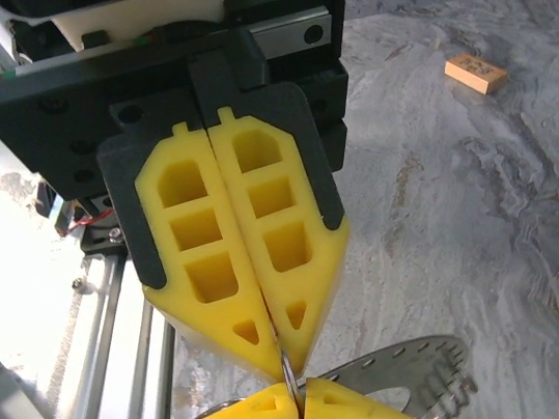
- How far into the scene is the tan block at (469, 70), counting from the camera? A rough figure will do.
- 17 inches
